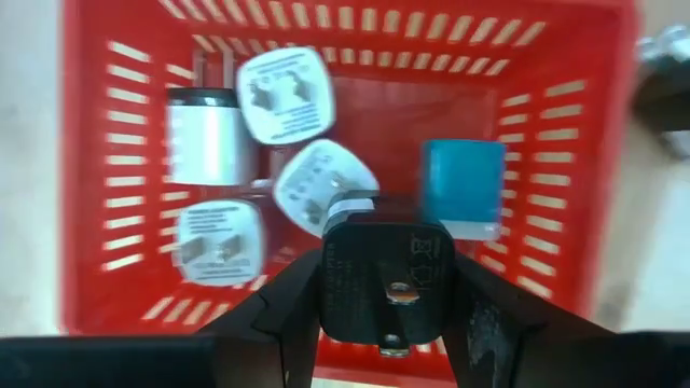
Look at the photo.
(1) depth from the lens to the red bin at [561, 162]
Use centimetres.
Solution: 10.6
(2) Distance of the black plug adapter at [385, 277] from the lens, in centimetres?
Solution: 8.4
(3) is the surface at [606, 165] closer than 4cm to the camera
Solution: No
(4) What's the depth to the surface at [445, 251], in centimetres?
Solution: 8.3
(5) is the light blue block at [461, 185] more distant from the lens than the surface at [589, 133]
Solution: Yes
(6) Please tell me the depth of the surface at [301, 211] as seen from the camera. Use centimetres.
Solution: 11.7
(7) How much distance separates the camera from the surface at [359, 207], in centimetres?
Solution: 9.6
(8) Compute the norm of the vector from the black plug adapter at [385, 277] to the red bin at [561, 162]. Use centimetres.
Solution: 6.8
